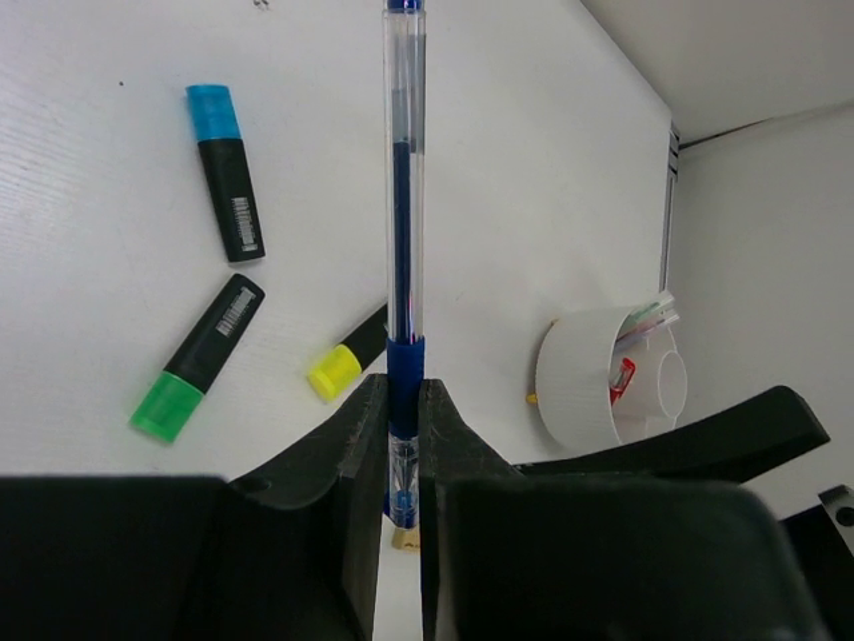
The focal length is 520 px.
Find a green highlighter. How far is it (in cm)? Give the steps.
Position in the image: (191, 370)
Opposite edges: (150, 433), (251, 281)
Span in the image = √((251 − 150)² + (433 − 281)²) = 182 px
True span ≈ 10.4 cm
Distance = focal length × true span ÷ span in the image = 520 × 10.4 ÷ 182 = 29.7 cm
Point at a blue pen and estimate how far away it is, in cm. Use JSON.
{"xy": [407, 347], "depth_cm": 13.5}
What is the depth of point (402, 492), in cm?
15.7
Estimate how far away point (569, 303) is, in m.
0.575
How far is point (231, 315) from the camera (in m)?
0.311
